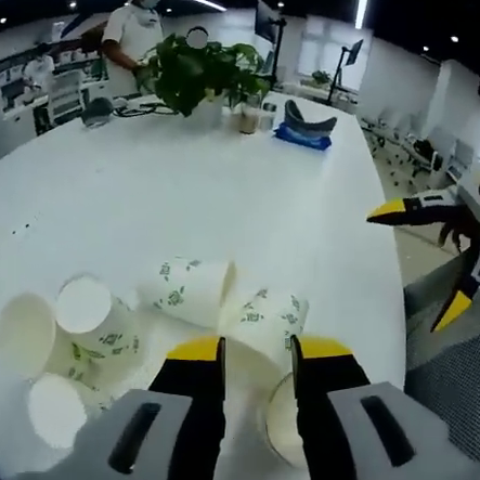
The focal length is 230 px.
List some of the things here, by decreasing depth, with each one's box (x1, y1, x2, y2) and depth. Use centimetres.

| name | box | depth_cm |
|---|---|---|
| green potted plant | [311, 70, 332, 88] | 340.2 |
| black monitor | [259, 49, 275, 76] | 169.4 |
| blue tissue pack | [274, 122, 332, 151] | 65.6 |
| green potted plant | [137, 35, 270, 117] | 46.2 |
| white paper cup | [138, 257, 235, 329] | 17.7 |
| white paper cup | [220, 288, 309, 389] | 15.6 |
| white paper cup | [56, 275, 144, 364] | 11.8 |

